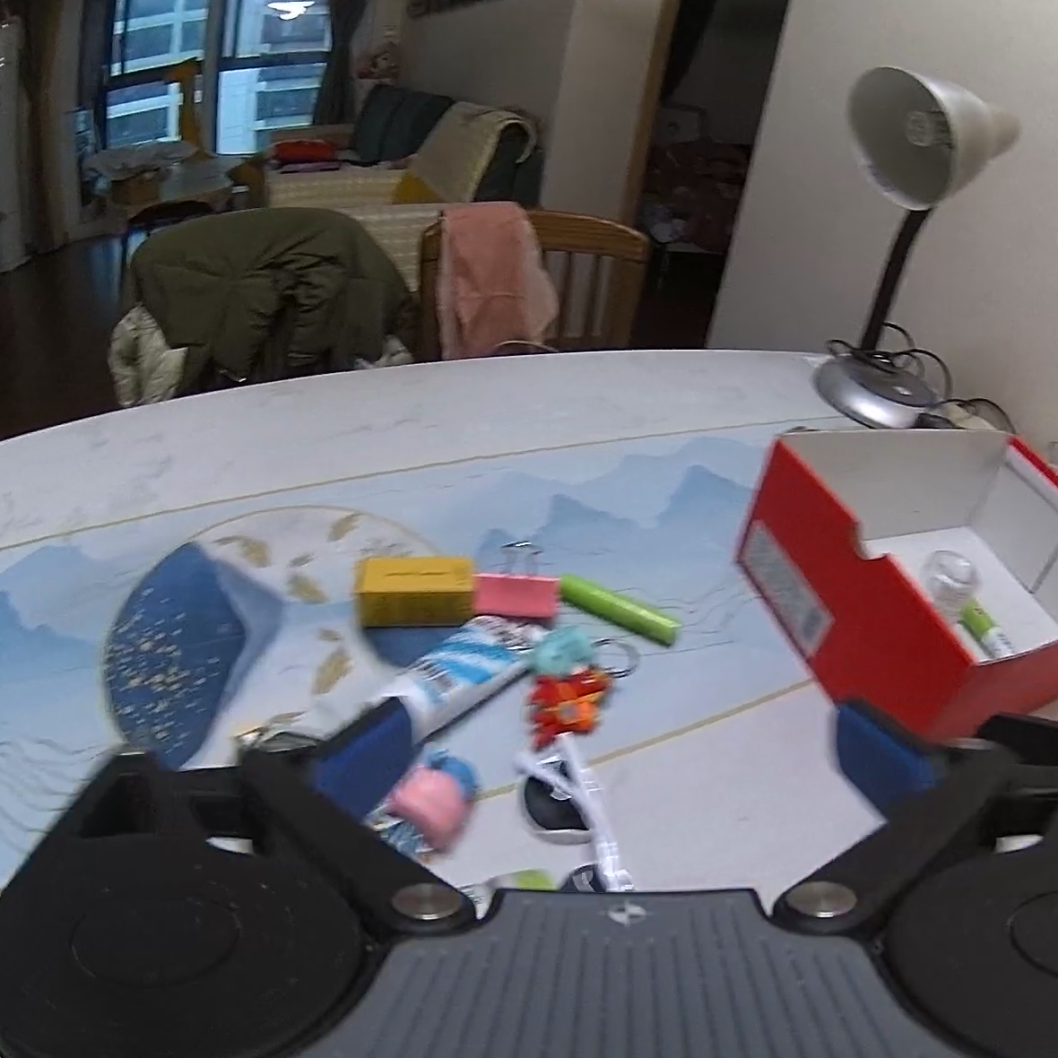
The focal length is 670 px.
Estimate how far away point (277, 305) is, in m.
1.116
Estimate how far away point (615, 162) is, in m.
2.059
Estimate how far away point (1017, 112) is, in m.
0.688
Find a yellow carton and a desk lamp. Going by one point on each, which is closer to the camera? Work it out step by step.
Yellow carton: pixel (400, 590), depth ≈ 38.7 cm
Desk lamp: pixel (923, 133), depth ≈ 50.5 cm
Compare the depths: 38.7 < 50.5
Closer: yellow carton
